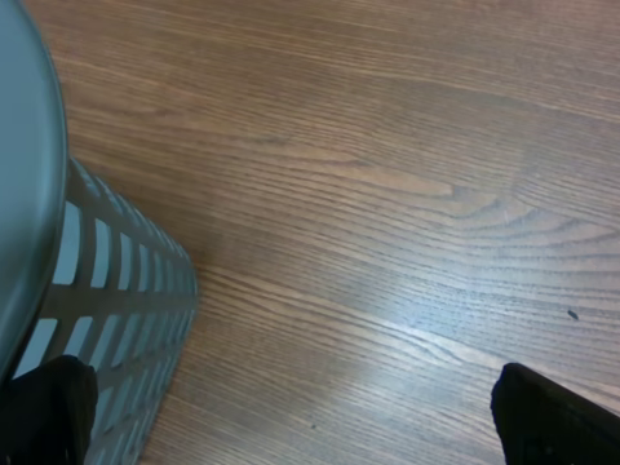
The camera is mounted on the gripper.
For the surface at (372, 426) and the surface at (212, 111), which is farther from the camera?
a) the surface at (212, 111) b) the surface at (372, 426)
a

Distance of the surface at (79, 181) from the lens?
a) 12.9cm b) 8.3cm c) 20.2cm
a

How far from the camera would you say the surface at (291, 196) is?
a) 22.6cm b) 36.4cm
b

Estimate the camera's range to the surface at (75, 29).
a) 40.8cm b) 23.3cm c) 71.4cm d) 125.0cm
a

